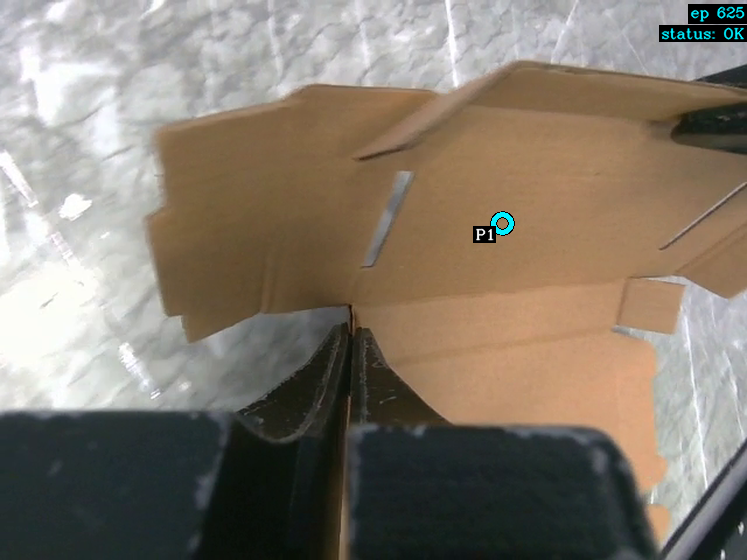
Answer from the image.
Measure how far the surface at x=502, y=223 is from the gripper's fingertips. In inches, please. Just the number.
2.3

